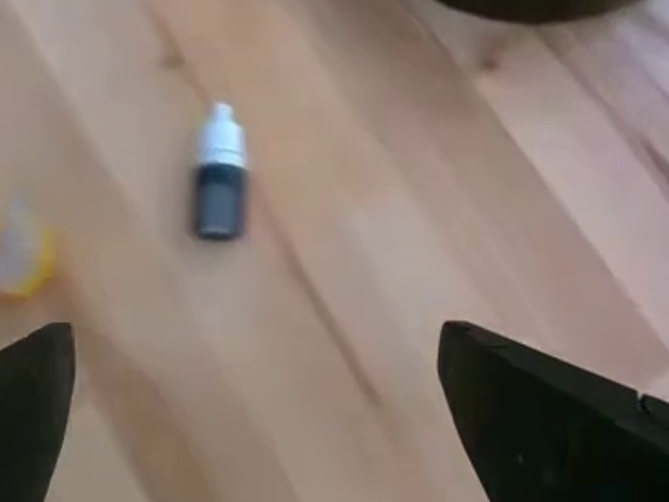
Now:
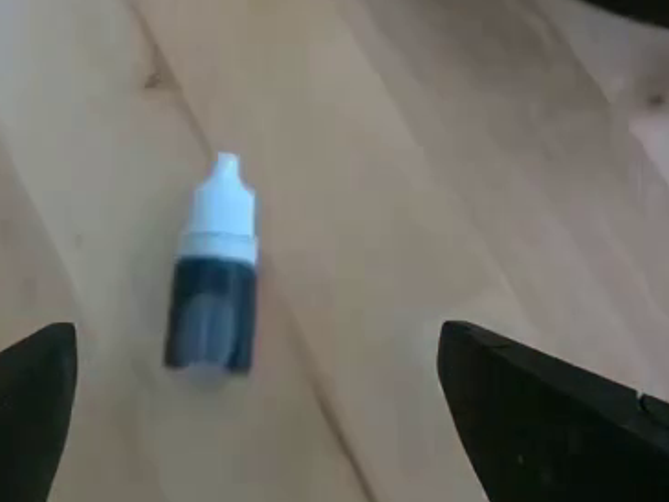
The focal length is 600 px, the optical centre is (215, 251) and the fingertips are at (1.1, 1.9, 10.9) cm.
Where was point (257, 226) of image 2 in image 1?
[245, 145]
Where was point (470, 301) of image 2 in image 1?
[383, 197]
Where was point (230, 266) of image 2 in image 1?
[228, 168]
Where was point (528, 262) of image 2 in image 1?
[416, 169]
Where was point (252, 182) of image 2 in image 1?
[239, 120]
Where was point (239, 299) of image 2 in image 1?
[235, 187]
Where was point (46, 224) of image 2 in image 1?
[103, 153]
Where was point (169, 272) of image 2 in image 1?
[186, 179]
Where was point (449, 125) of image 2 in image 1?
[361, 83]
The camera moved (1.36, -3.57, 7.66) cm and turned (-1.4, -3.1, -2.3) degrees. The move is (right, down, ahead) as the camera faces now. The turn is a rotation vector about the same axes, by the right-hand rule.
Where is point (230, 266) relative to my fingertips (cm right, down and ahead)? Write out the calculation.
Match in image 1: (228, 168)
Lens distortion: small
With the camera's turn undone = (228, 168) rotated by (1.4, 3.1, 2.3) degrees = (264, 154)
Disparity in y = 154 - 266 = -112 px
Pixels from centre = 154 - 251 = -97 px
Depth = (focal length * move down - pixels from centre * move ahead) / disparity = (600 * (-3.57) - (-97) * 7.66) / (-112) = (-2142 - (-743.02)) / (-112) = -1398.98 / (-112) = 12.5 cm
Right of the camera = (x - centre x) * depth / focal length = (230 - 215) * 12.5 / 600 = 0.3 cm
Down from the camera = (y - centre y) * depth / focal length = (266 - 251) * 12.5 / 600 = 0.3 cm
From the fingertips = (right, down, depth) - fingertips = (0.3, 0.3, 12.5) - (1.1, 1.9, 10.9) = (-0.8, -1.6, 1.6) cm
If I closed now, would that point be between the fingertips? no
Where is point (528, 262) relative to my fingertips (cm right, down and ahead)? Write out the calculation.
Match in image 1: (416, 169)
Lens distortion: small
With the camera's turn undone = (416, 169) rotated by (1.4, 3.1, 2.3) degrees = (457, 161)
Disparity in y = 161 - 262 = -101 px
Pixels from centre = 161 - 251 = -90 px
Depth = (focal length * move down - pixels from centre * move ahead) / disparity = (600 * (-3.57) - (-90) * 7.66) / (-101) = (-2142 - (-689.4)) / (-101) = -1452.6 / (-101) = 14.4 cm
Right of the camera = (x - centre x) * depth / focal length = (528 - 215) * 14.4 / 600 = 7.5 cm
Down from the camera = (y - centre y) * depth / focal length = (262 - 251) * 14.4 / 600 = 0.3 cm
From the fingertips = (right, down, depth) - fingertips = (7.5, 0.3, 14.4) - (1.1, 1.9, 10.9) = (6.4, -1.6, 3.5) cm
If I closed now, would that point be between the fingertips? no
